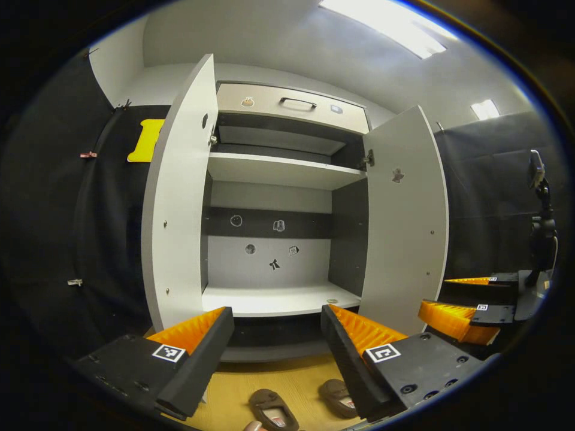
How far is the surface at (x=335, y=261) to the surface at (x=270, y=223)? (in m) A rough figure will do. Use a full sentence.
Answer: The segment joining the surface at (x=335, y=261) and the surface at (x=270, y=223) has a length of 0.33 m.
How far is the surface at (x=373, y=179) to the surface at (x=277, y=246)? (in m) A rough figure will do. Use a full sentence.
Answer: The segment joining the surface at (x=373, y=179) and the surface at (x=277, y=246) has a length of 0.47 m.
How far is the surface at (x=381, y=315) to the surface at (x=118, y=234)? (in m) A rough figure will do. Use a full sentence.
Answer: The segment joining the surface at (x=381, y=315) and the surface at (x=118, y=234) has a length of 1.19 m.
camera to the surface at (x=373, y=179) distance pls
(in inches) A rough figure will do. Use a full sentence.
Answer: In camera coordinates, the surface at (x=373, y=179) has a depth of 22 in.
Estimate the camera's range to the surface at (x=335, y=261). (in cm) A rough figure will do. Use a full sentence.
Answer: The surface at (x=335, y=261) appears at a camera distance of 77 cm.
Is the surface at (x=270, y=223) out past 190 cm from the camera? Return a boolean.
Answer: false
